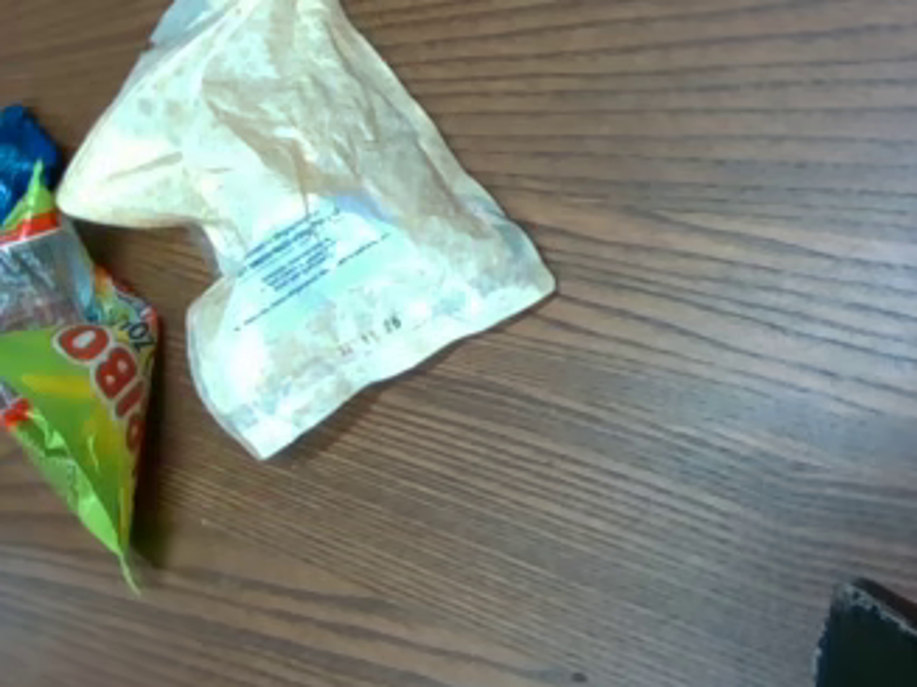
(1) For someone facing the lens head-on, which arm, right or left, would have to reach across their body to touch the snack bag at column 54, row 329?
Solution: left
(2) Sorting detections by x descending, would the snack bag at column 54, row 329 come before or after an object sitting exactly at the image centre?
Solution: after
